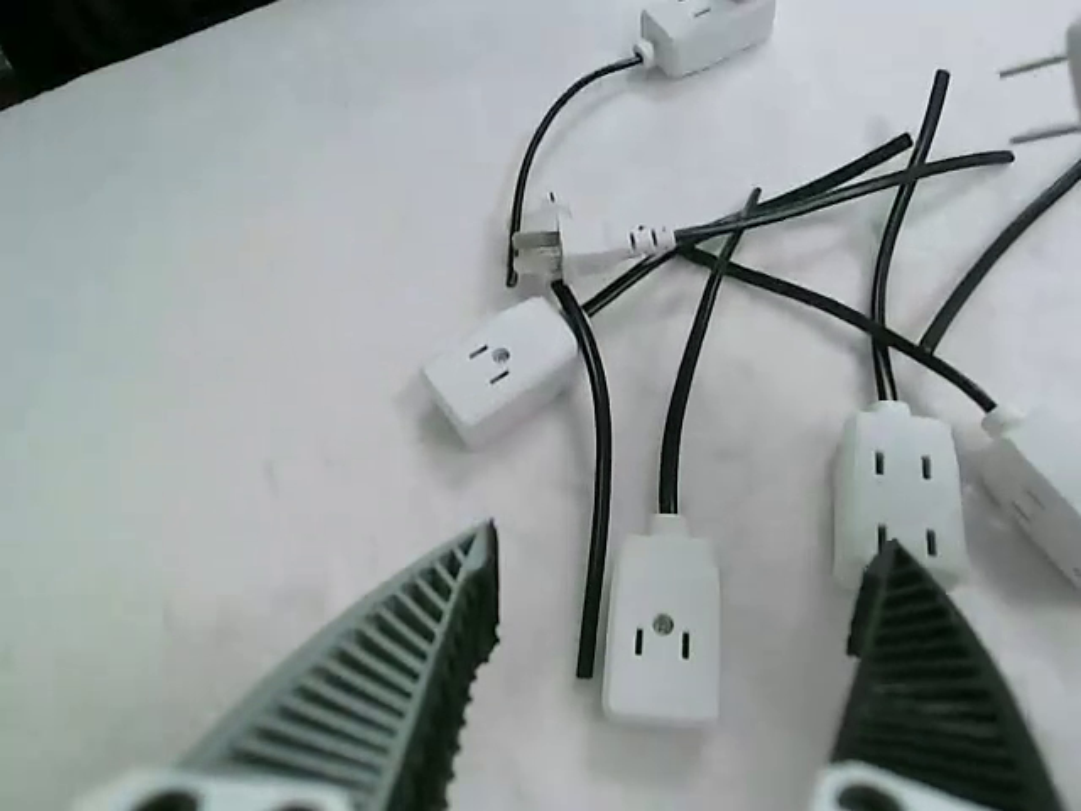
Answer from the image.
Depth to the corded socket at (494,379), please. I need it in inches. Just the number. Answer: 9.5
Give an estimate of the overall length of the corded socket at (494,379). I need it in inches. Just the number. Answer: 1.9
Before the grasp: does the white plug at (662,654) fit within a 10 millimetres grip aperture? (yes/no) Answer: no
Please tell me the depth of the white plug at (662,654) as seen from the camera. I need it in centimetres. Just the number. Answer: 19.6
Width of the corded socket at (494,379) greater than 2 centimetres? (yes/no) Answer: yes
